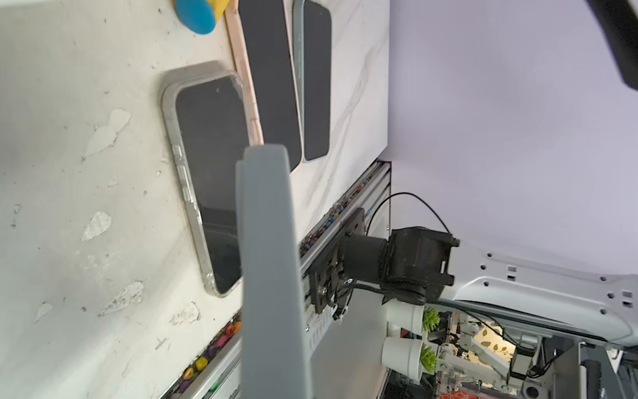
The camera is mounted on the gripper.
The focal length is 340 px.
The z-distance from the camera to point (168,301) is 22.4 cm.
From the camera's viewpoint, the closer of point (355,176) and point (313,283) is point (313,283).
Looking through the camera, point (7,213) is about 13.6 cm away.
